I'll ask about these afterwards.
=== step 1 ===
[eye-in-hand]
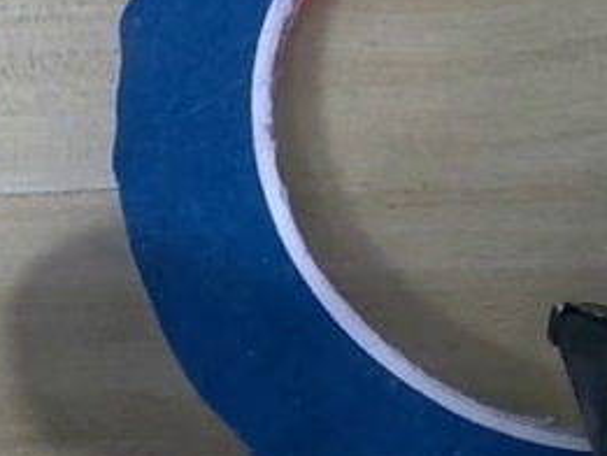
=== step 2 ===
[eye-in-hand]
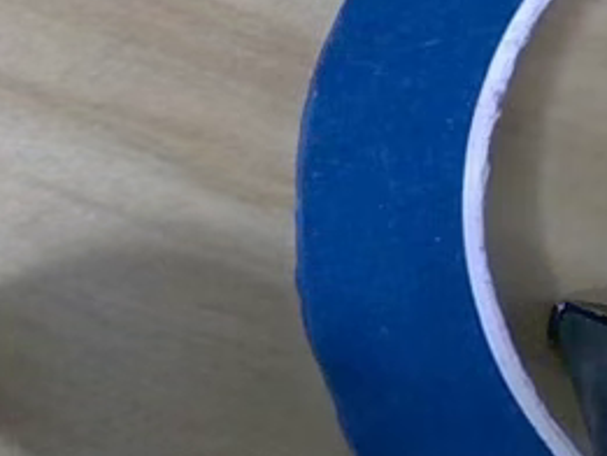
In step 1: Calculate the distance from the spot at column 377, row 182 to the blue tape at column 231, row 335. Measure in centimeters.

3.0 cm.

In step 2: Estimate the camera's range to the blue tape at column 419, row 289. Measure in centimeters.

10.0 cm.

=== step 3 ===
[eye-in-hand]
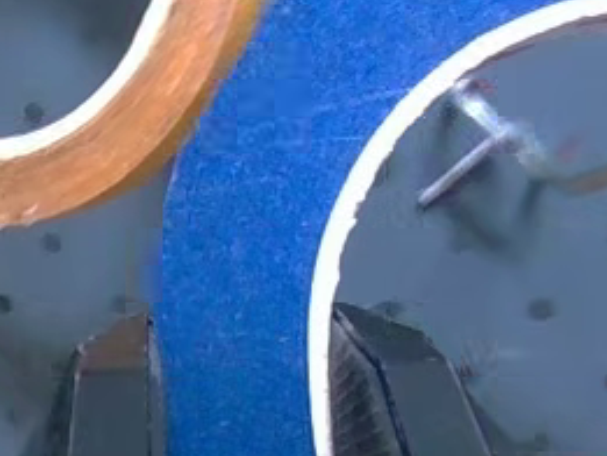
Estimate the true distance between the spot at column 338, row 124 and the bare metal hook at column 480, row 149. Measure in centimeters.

12.2 cm.

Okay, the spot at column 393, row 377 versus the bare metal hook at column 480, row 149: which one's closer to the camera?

The spot at column 393, row 377.

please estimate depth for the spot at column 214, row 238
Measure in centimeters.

9.2 cm.

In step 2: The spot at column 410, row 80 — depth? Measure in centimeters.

10.4 cm.

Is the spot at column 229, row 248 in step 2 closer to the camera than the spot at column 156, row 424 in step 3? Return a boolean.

False

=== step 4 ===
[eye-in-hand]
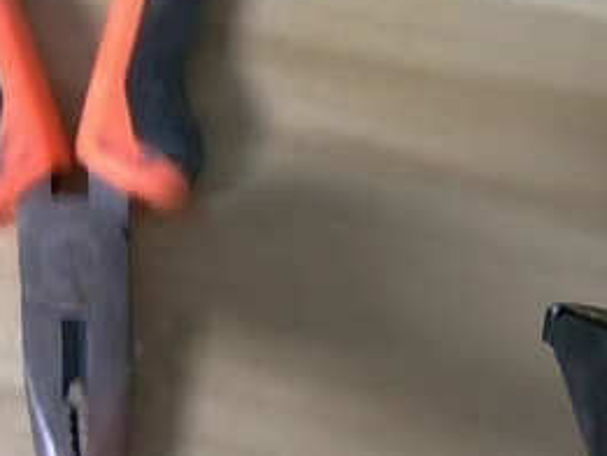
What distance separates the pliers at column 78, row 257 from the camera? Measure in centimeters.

13.1 cm.

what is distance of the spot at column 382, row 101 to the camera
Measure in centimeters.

15.4 cm.

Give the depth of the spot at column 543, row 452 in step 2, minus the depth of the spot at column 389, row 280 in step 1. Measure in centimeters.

-2.4 cm.

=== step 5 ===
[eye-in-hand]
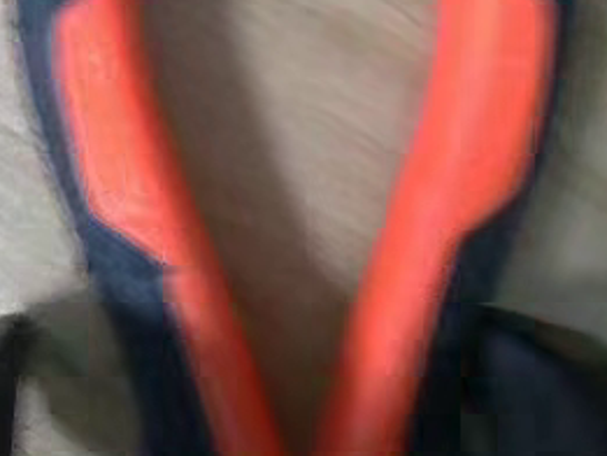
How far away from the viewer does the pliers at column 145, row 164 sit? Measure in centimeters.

9.0 cm.

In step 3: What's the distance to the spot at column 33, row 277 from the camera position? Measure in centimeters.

23.5 cm.

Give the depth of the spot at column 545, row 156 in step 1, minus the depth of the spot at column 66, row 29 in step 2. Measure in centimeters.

2.3 cm.

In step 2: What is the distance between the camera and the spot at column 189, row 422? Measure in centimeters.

10.4 cm.

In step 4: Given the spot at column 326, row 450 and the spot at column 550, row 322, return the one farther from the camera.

The spot at column 326, row 450.

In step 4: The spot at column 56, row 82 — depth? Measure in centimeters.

14.6 cm.

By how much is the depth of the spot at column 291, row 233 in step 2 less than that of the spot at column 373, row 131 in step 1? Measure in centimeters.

2.1 cm.

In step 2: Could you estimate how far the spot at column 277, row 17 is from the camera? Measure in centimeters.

10.9 cm.

